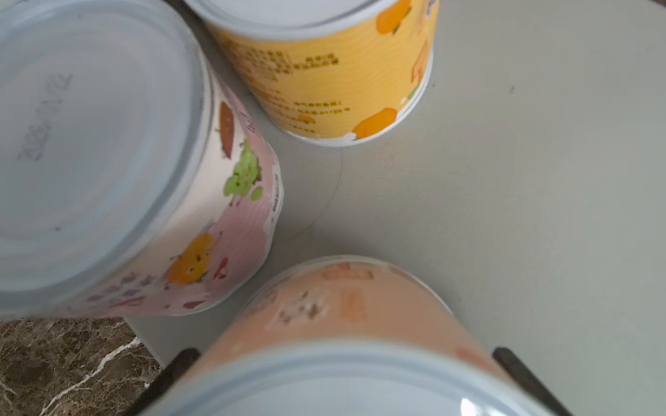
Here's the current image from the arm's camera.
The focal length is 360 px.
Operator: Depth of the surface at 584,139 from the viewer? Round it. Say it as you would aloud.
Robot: Twelve centimetres
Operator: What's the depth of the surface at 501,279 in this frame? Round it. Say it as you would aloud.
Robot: Eleven centimetres
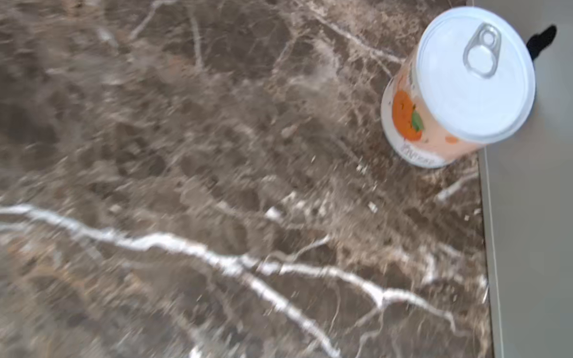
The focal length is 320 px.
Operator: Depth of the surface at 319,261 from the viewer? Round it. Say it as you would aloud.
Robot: Twenty-one centimetres
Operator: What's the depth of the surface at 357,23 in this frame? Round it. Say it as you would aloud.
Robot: Twenty-four centimetres
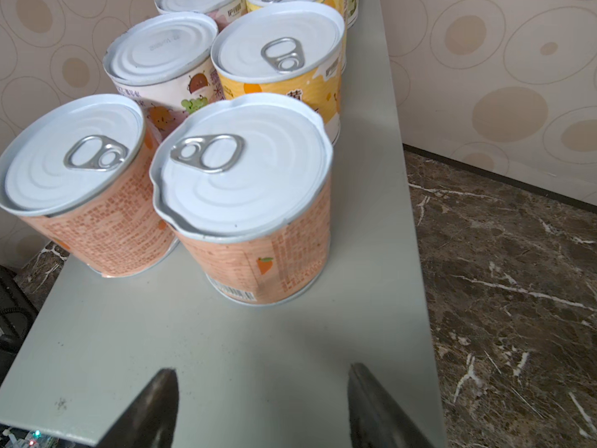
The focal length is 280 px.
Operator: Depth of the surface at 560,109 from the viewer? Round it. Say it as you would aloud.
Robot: Fifty-one centimetres
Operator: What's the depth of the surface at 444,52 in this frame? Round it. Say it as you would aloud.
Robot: Fifty-three centimetres
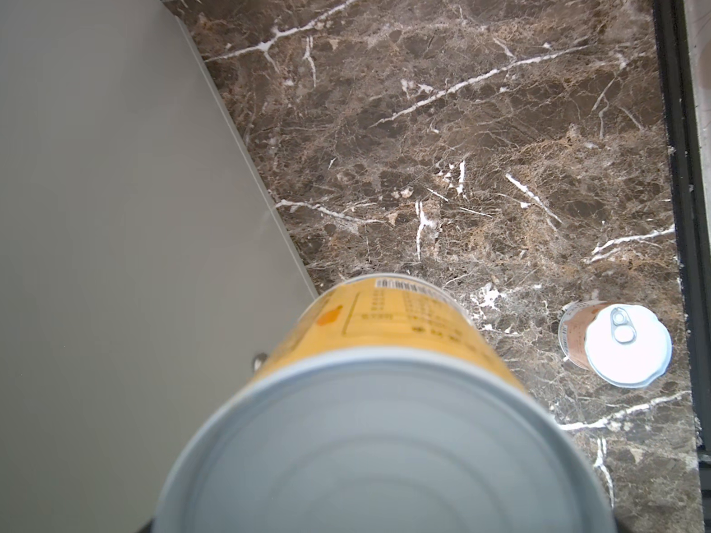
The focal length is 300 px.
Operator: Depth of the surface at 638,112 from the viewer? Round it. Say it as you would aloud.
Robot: Thirty-two centimetres
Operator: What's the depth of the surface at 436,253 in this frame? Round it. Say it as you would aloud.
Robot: Thirty-seven centimetres
